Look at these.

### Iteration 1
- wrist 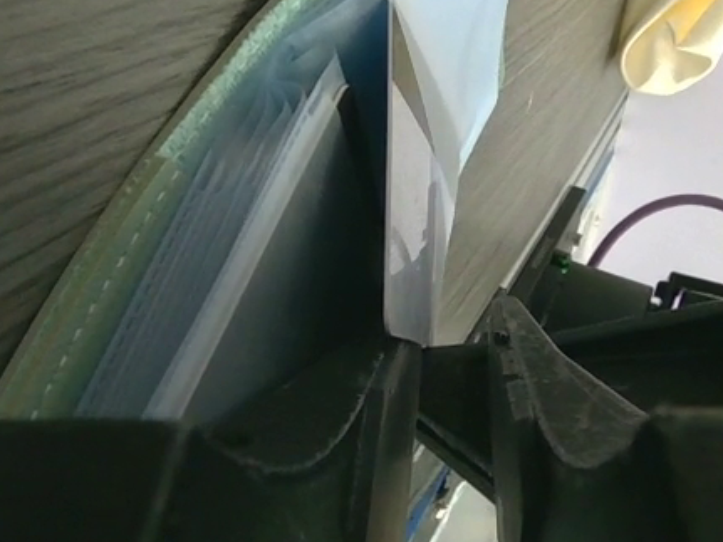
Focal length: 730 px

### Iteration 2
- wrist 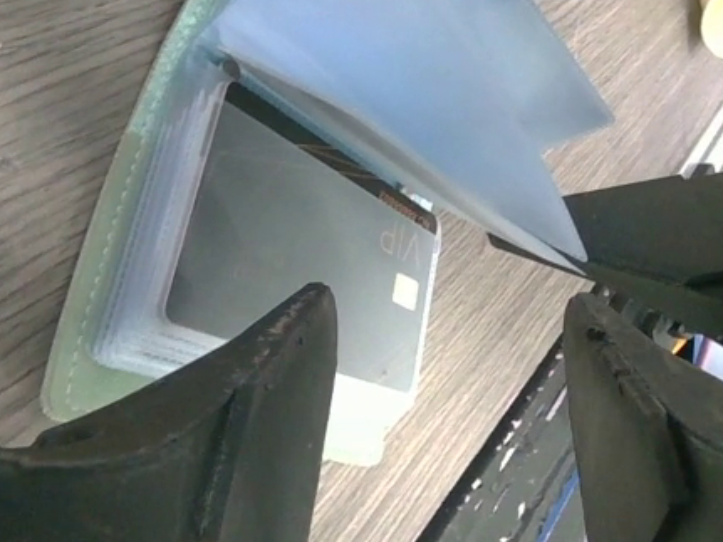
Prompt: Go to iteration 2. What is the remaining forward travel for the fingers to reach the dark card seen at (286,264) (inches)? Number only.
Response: 0.6

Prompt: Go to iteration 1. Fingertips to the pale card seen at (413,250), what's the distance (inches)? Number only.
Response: 1.0

